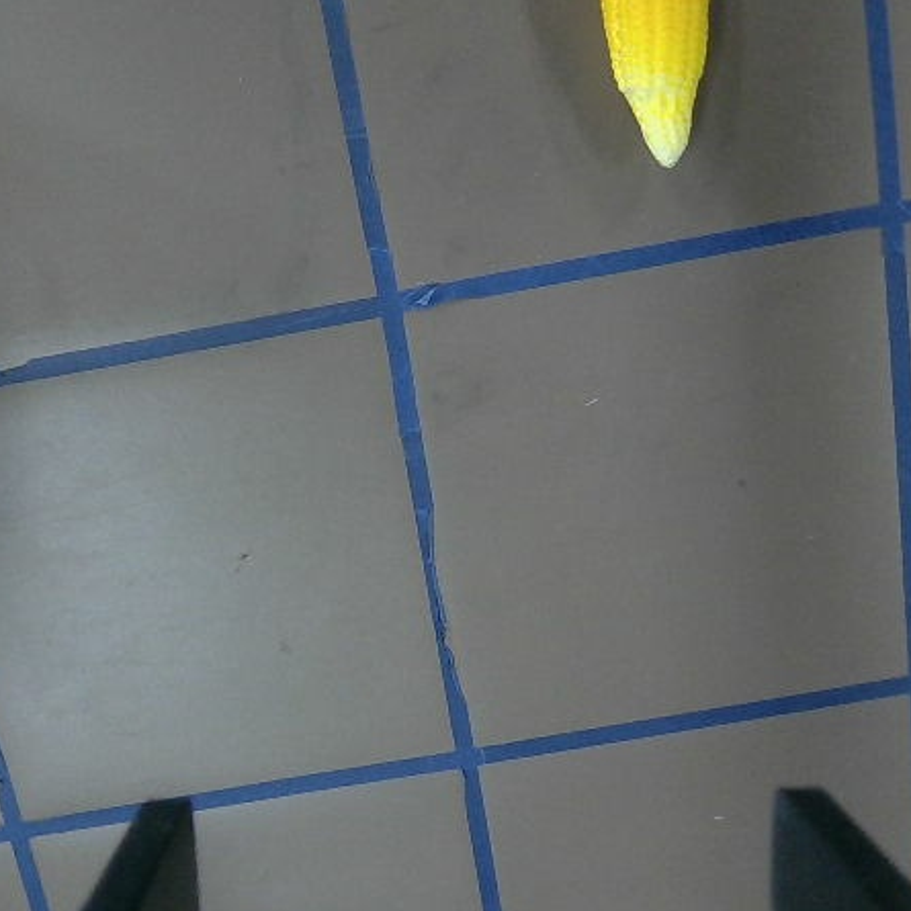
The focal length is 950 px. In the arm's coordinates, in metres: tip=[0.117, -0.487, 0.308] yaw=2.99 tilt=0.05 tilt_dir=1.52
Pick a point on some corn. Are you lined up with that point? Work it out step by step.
Corn: at (654, 52)
Spot straight below the gripper: (433, 495)
Offset right in the image ≈ 0.092 m
Offset up in the image ≈ 0.189 m
Image right, in the arm's axes = (cos(yaw), sin(yaw)) = (cos(2.99), sin(2.99)) = (-0.989, 0.151)
Image up, in the arm's axes = (-sin(yaw), cos(yaw)) = (-0.151, -0.989)
Move = offset right × image right + offset up × image up = 0.092 × (-0.989, 0.151) + 0.189 × (-0.151, -0.989) = (-0.120, -0.173) m
Target = tip + move = (0.117, -0.487) + (-0.120, -0.173) = (-0.003, -0.660) m
Distance to move = √((-0.120)² + (-0.173)²) = 0.211 m
Lined up (within 0.02 m)? 0.211 ≥ 0.02, so no
